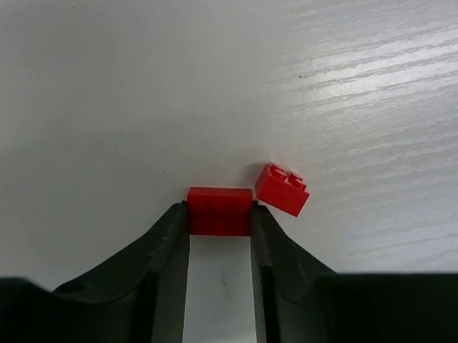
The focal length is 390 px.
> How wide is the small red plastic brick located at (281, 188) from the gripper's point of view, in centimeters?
1.8 centimeters
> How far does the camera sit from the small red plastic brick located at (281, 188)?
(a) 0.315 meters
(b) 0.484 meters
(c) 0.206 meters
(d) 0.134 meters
(d)
